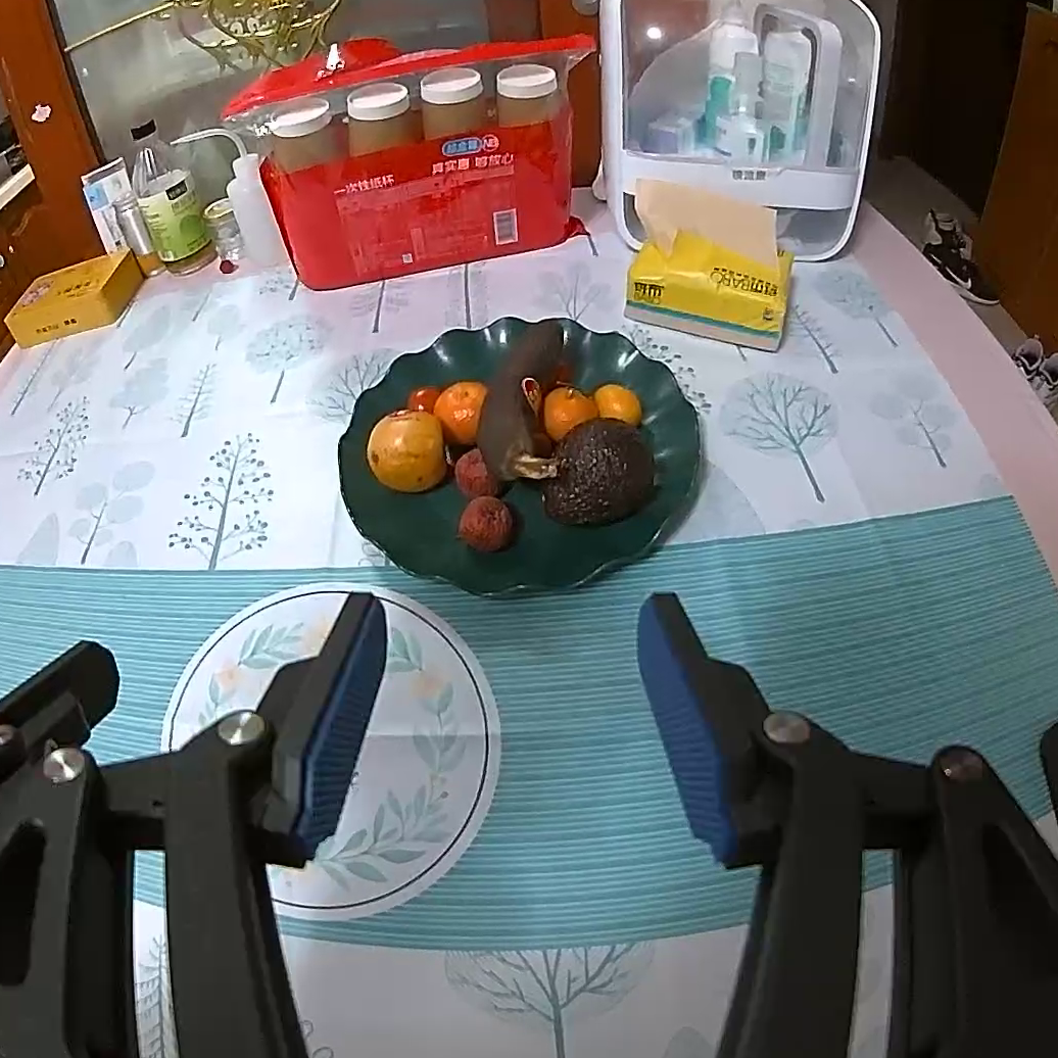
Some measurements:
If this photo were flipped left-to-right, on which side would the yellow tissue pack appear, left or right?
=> left
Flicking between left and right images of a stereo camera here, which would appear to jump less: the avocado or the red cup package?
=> the red cup package
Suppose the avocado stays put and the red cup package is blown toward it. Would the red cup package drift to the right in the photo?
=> yes
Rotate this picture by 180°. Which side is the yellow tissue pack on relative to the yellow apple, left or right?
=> left
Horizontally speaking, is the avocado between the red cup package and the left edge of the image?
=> no
